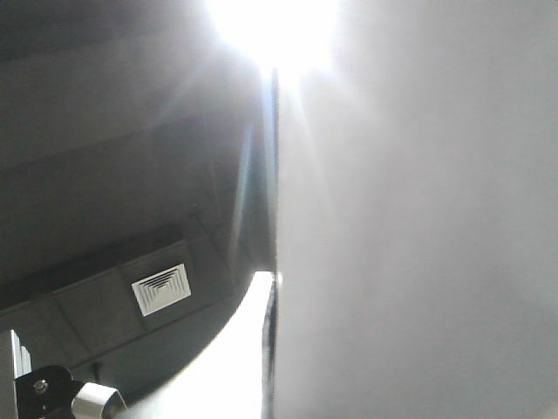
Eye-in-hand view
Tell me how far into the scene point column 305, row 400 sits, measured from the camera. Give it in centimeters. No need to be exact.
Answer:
6 cm
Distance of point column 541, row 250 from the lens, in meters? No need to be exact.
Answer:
0.06 m
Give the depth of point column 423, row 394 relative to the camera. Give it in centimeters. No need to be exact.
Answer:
6 cm
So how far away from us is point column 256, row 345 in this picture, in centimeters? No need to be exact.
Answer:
8 cm
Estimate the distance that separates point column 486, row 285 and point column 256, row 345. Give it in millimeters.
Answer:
41 mm
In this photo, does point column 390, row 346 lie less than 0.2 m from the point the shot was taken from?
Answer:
yes
